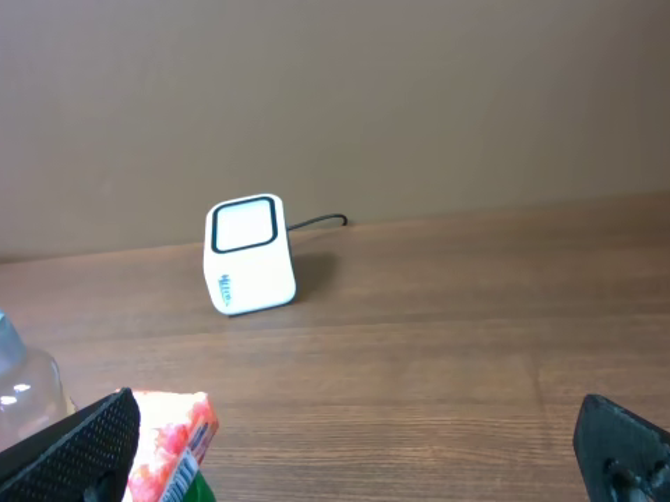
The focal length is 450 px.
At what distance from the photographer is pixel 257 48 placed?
545 mm

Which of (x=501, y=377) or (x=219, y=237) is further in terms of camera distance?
(x=219, y=237)

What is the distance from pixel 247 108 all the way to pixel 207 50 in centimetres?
8.0

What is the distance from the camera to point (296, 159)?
605 millimetres

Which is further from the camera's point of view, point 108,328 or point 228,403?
point 108,328

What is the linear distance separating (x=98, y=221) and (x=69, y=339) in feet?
0.81

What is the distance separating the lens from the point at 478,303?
0.42 meters

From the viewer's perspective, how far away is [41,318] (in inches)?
22.06

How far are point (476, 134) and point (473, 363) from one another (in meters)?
0.32

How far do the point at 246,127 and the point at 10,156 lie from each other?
35.5 cm

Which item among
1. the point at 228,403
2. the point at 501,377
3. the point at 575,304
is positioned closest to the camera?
the point at 501,377

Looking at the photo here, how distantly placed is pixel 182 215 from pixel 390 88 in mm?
346

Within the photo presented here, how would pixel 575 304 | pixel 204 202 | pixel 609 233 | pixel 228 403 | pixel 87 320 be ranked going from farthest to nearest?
pixel 204 202, pixel 87 320, pixel 609 233, pixel 575 304, pixel 228 403

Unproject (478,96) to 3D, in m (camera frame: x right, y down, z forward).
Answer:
(0.172, -0.185, 0.534)

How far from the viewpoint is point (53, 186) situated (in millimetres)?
677

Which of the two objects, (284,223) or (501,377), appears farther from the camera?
(284,223)

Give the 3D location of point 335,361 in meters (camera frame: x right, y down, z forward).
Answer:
(0.001, 0.094, 0.386)

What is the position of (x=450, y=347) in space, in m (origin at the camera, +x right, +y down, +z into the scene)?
(0.097, 0.081, 0.375)

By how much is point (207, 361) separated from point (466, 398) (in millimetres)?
233

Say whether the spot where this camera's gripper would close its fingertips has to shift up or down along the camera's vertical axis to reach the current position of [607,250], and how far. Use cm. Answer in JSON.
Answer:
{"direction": "up", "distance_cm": 3.5}

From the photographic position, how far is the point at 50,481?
2.79 inches

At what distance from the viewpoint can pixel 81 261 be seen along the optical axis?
70.0 cm

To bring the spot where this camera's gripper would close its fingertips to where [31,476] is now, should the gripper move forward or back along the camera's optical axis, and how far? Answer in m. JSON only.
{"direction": "back", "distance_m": 0.028}

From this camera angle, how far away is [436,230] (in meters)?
0.57

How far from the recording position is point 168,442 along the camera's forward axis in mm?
196

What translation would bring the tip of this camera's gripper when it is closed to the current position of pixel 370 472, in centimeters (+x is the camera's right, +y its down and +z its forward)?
(1.8, 10.6, 19.1)

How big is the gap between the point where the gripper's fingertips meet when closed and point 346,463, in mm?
226
